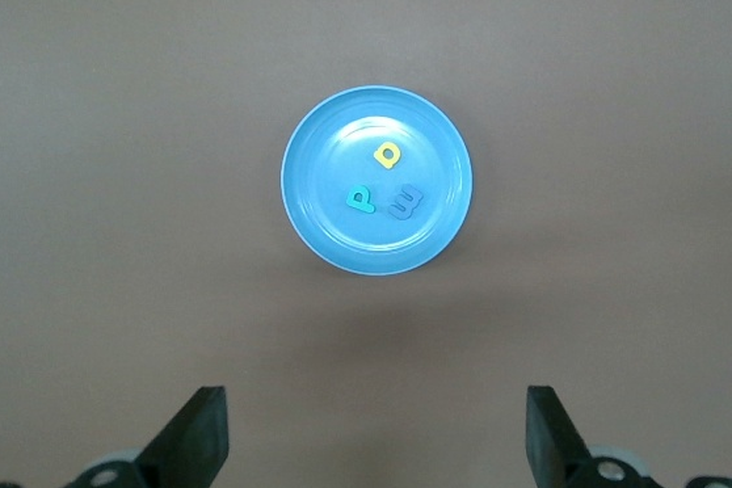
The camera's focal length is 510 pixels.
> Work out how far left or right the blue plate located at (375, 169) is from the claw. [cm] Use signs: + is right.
-2.8
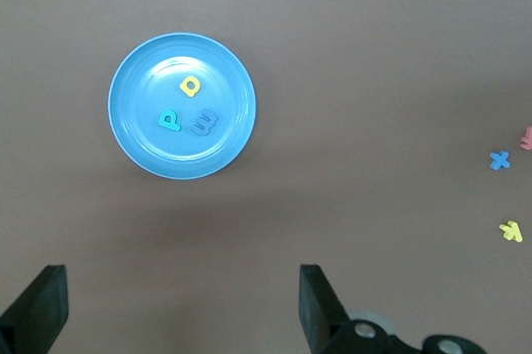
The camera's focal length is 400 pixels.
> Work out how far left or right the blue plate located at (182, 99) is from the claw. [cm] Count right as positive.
-2.8
